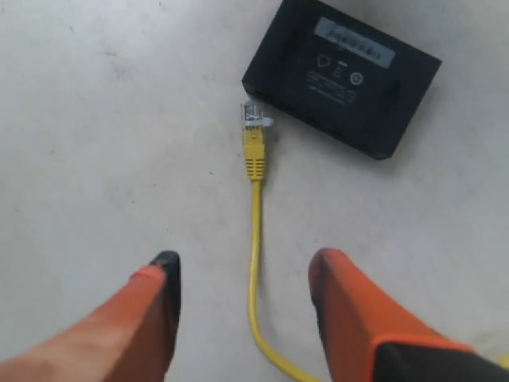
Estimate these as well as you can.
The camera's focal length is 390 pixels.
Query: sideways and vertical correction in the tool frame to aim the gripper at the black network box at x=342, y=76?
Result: It's 1.8 inches right and 2.0 inches up in the gripper's frame.
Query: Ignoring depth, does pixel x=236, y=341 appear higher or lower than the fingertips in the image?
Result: Pixel x=236, y=341 is lower in the image.
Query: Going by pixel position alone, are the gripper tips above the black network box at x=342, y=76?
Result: No.
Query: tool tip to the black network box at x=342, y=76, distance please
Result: The black network box at x=342, y=76 is 4.5 inches away.
